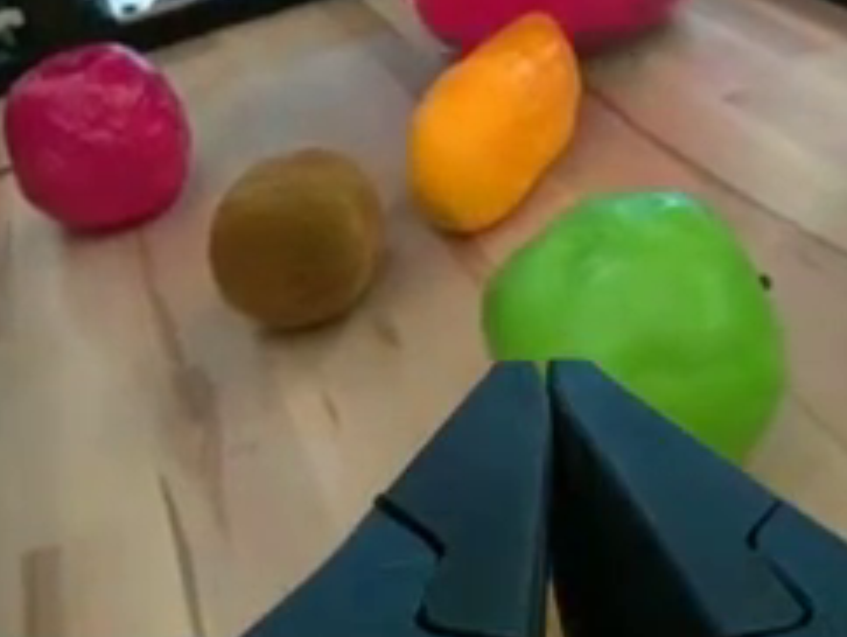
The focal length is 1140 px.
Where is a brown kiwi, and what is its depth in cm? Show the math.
Position in the image: (295, 250)
Edge pixels: (297, 152), (297, 327)
Span in pixels = 327 - 152 = 175 px
Real span ~ 6.1 cm
Depth = focal length * real span / span in pixels = 1140 * 6.1 / 175 = 39.7 cm
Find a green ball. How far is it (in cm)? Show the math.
Position in the image: (628, 292)
Edge pixels: (523, 248), (783, 360)
Span in pixels = sqrt((783 - 523)**2 + (360 - 248)**2) = 283 px
Real span ~ 6.9 cm
Depth = focal length * real span / span in pixels = 1140 * 6.9 / 283 = 27.8 cm
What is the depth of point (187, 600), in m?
0.304
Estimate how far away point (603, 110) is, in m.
0.505
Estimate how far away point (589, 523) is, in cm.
8.8
